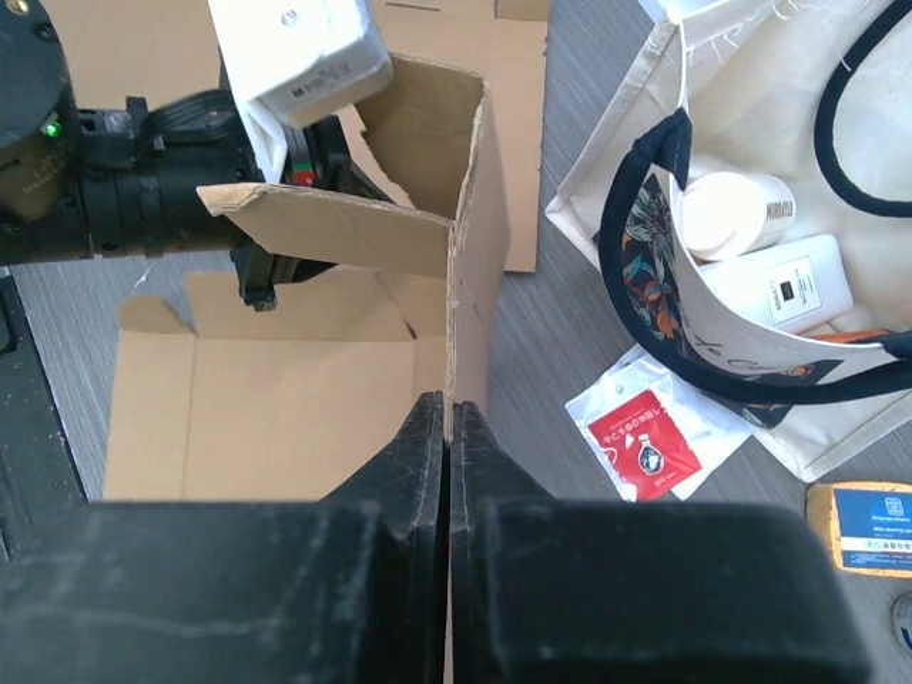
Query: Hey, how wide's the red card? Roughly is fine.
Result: 65 millimetres
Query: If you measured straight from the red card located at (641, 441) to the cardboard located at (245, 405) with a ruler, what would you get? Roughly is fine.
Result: 322 millimetres
